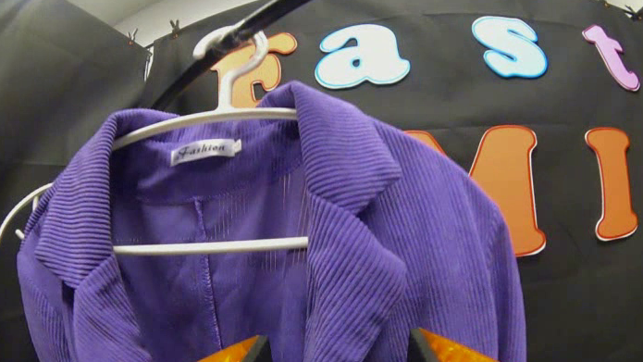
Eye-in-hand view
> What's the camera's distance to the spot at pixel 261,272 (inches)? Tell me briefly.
8.0 in from the camera.
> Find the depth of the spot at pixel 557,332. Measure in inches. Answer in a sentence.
It's roughly 17.1 in from the lens.
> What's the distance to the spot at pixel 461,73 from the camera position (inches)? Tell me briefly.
24.3 in, roughly.
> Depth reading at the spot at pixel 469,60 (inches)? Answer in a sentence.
Its depth is about 24.3 in.
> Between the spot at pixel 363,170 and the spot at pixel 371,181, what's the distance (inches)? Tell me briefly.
approx 0.3 in
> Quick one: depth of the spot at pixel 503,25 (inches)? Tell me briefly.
Looks like 23.6 in.
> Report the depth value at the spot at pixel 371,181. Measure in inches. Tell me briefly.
Close to 6.6 in.
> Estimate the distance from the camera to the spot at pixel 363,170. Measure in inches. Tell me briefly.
Roughly 6.7 in.
